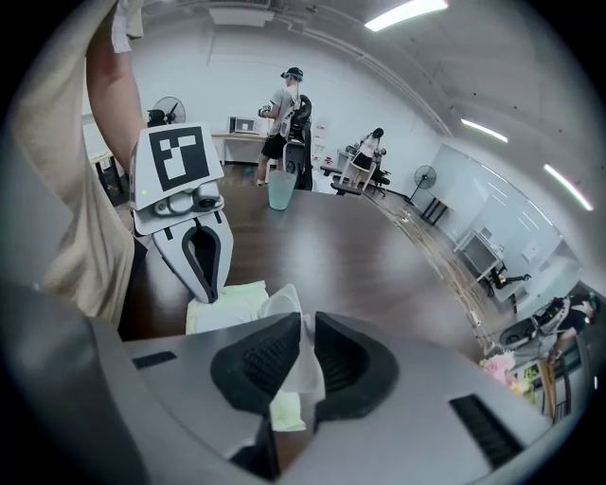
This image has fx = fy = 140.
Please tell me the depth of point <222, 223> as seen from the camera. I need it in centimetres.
17.2 centimetres
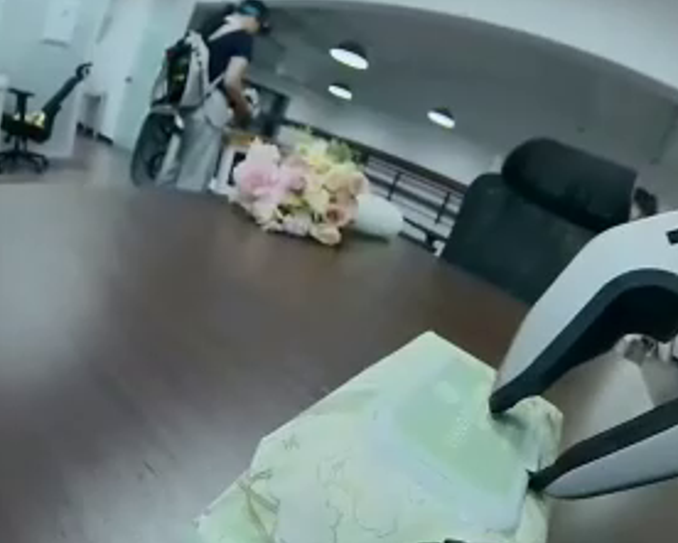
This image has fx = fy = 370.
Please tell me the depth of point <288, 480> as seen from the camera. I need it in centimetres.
10.5 centimetres
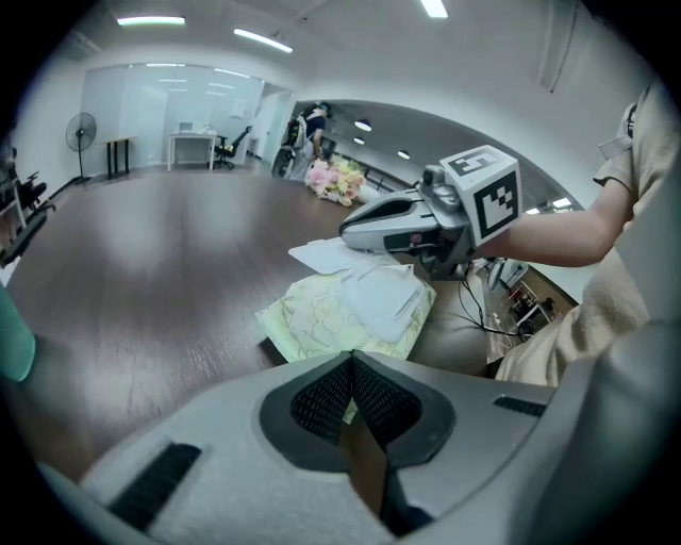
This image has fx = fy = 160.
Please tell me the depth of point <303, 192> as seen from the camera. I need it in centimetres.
50.1 centimetres
